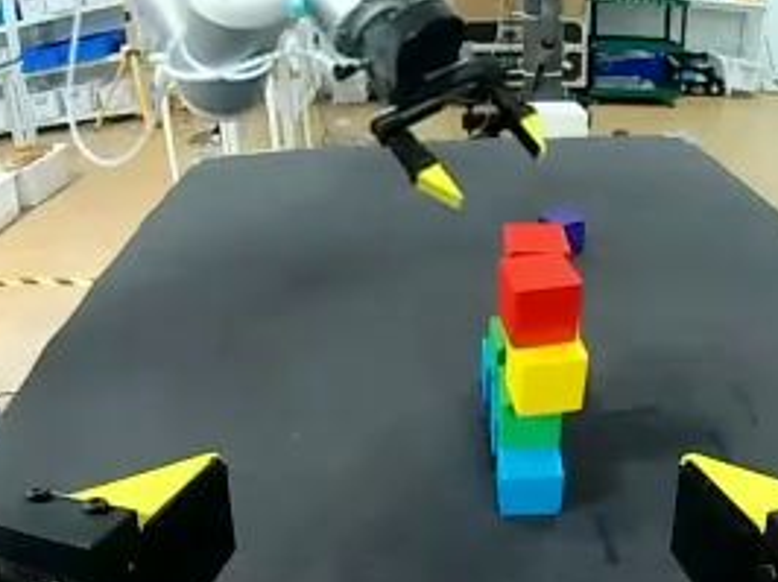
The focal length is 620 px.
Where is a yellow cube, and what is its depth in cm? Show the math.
Location: (545, 378)
Edges: (507, 382), (586, 375)
Size in the image = √((586 - 507)² + (382 - 375)²) = 79 px
True size ≈ 3.4 cm
Depth = focal length · true size / size in the image = 620 · 3.4 / 79 = 26.7 cm
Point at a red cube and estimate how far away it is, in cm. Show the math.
Location: (545, 291)
Edges: (542, 255), (542, 343)
Size in the image = 343 - 255 = 88 px
True size ≈ 3.8 cm
Depth = focal length · true size / size in the image = 620 · 3.8 / 88 = 26.8 cm
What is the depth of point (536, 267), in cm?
26.9
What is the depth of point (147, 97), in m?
3.661
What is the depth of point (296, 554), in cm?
26.1
